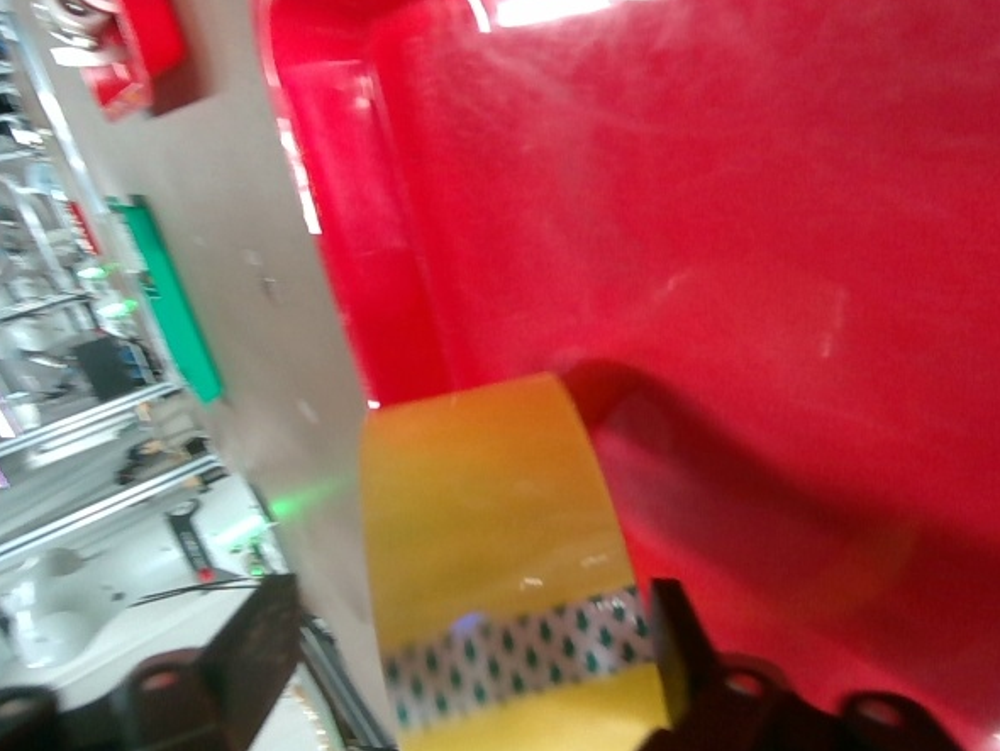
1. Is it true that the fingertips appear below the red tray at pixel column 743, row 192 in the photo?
Yes.
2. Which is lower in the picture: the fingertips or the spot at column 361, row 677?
The spot at column 361, row 677.
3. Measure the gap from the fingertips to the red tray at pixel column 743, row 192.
Roughly 11.3 cm.
